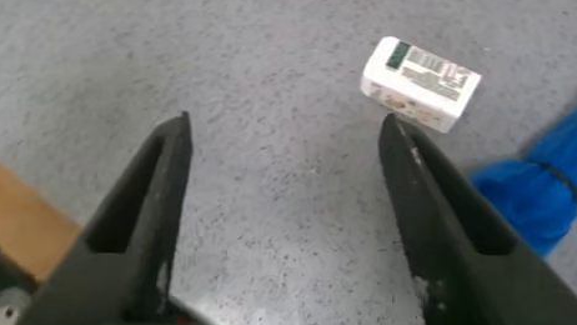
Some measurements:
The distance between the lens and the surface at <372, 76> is 0.32 m.
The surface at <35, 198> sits 0.37 m from the camera.
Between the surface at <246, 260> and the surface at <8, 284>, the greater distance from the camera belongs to the surface at <8, 284>.
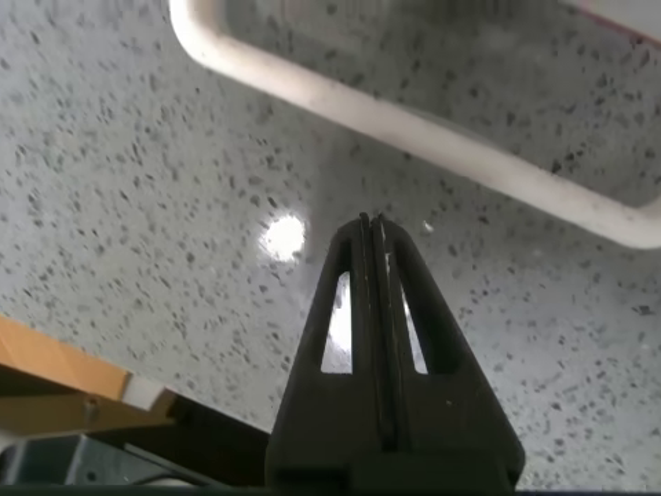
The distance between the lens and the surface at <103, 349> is 0.18 m.
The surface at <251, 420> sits 0.18 m from the camera.
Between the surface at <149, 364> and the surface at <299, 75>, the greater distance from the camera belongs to the surface at <149, 364>.
